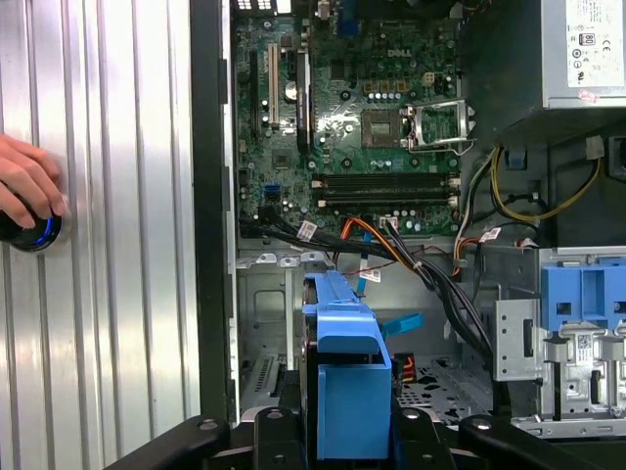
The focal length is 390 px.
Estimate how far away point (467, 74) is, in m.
0.42
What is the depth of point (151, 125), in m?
0.44
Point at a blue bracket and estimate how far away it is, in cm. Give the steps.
Position in the image: (353, 391)
Edge pixels: (317, 368), (390, 362)
Size in pixels = sqrt((390 - 317)^2 + (368 - 362)^2) = 73 px
True size: about 2.1 cm
Depth = focal length * true size / size in pixels = 390 * 2.1 / 73 = 11.2 cm
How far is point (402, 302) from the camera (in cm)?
44.9
